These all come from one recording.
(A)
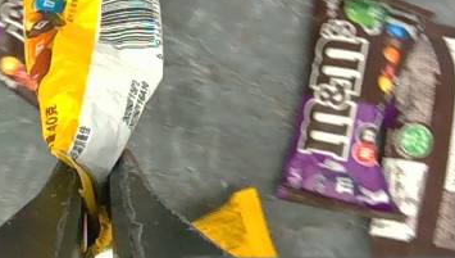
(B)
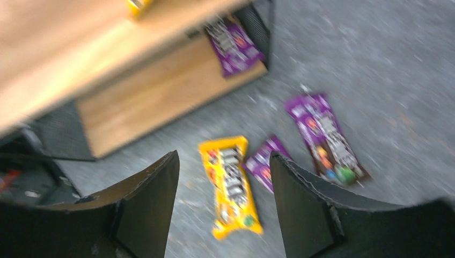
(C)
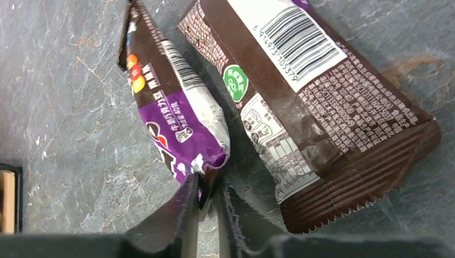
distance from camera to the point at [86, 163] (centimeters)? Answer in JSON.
{"result_cm": 25.7}

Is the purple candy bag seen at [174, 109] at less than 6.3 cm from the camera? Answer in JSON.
{"result": false}

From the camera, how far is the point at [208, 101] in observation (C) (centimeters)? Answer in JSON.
{"result_cm": 14.6}

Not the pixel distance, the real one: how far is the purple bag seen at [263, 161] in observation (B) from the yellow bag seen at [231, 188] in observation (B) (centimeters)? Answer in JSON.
{"result_cm": 5.5}

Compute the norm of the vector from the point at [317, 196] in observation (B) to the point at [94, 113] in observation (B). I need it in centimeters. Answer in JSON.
{"result_cm": 36.9}

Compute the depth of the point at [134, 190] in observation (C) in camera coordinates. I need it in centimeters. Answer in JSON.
{"result_cm": 21.2}

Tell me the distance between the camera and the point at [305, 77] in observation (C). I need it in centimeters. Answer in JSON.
{"result_cm": 11.6}

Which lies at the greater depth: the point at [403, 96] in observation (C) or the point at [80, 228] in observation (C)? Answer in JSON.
{"result": "point at [80, 228] in observation (C)"}

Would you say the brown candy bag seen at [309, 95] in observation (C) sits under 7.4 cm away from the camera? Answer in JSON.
{"result": false}

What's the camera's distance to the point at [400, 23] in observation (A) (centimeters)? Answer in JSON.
{"result_cm": 30.9}

